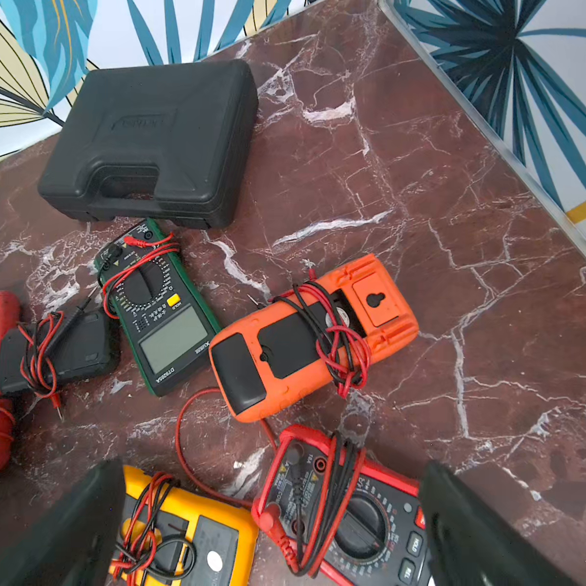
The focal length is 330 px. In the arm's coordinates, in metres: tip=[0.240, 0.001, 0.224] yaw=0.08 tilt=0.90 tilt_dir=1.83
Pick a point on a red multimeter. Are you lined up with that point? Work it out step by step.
Red multimeter: pixel (376, 554)
Going straight down, the gripper lands at: (314, 458)
Gap right in the picture ≈ 0.037 m
Gap up in the picture ≈ -0.052 m
Picture right, in the arm's axes = (cos(yaw), sin(yaw)) = (cos(0.08), sin(0.08)) = (0.997, 0.080)
Picture up, in the arm's axes = (-sin(yaw), cos(yaw)) = (-0.080, 0.997)
Move = gap right × picture right + gap up × picture up = 0.037 × (0.997, 0.080) + (-0.052) × (-0.080, 0.997) = (0.041, -0.049) m
Goal = tip + move = (0.240, 0.001) + (0.041, -0.049) = (0.281, -0.048) m
Length of the move = √(0.041² + (-0.049)²) = 0.064 m
Lined up (within 0.02 m)? 0.064 ≥ 0.02, so no
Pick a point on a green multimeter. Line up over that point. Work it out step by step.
Green multimeter: pixel (158, 303)
Going straight down, the gripper lands at: (314, 458)
Gap right in the picture ≈ -0.154 m
Gap up in the picture ≈ 0.130 m
Picture right, in the arm's axes = (cos(yaw), sin(yaw)) = (cos(0.08), sin(0.08)) = (0.997, 0.080)
Picture up, in the arm's axes = (-sin(yaw), cos(yaw)) = (-0.080, 0.997)
Move = gap right × picture right + gap up × picture up = -0.154 × (0.997, 0.080) + 0.130 × (-0.080, 0.997) = (-0.164, 0.117) m
Goal = tip + move = (0.240, 0.001) + (-0.164, 0.117) = (0.076, 0.118) m
Length of the move = √((-0.164)² + 0.117²) = 0.201 m
Lined up before the move (within 0.02 m)? 0.201 ≥ 0.02, so no
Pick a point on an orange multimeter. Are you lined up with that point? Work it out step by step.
Orange multimeter: pixel (269, 367)
Going straight down, the gripper lands at: (314, 458)
Gap right in the picture ≈ -0.033 m
Gap up in the picture ≈ 0.062 m
Picture right, in the arm's axes = (cos(yaw), sin(yaw)) = (cos(0.08), sin(0.08)) = (0.997, 0.080)
Picture up, in the arm's axes = (-sin(yaw), cos(yaw)) = (-0.080, 0.997)
Move = gap right × picture right + gap up × picture up = -0.033 × (0.997, 0.080) + 0.062 × (-0.080, 0.997) = (-0.038, 0.059) m
Goal = tip + move = (0.240, 0.001) + (-0.038, 0.059) = (0.202, 0.060) m
Length of the move = √((-0.038)² + 0.059²) = 0.070 m
Lined up (within 0.02 m)? 0.070 ≥ 0.02, so no
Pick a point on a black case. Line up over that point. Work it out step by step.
Black case: pixel (158, 127)
Going straight down, the gripper lands at: (314, 458)
Gap right in the picture ≈ -0.158 m
Gap up in the picture ≈ 0.314 m
Picture right, in the arm's axes = (cos(yaw), sin(yaw)) = (cos(0.08), sin(0.08)) = (0.997, 0.080)
Picture up, in the arm's axes = (-sin(yaw), cos(yaw)) = (-0.080, 0.997)
Move = gap right × picture right + gap up × picture up = -0.158 × (0.997, 0.080) + 0.314 × (-0.080, 0.997) = (-0.183, 0.300) m
Goal = tip + move = (0.240, 0.001) + (-0.183, 0.300) = (0.057, 0.301) m
Length of the move = √((-0.183)² + 0.300²) = 0.351 m
Lined up before the move (within 0.02 m)? 0.351 ≥ 0.02, so no
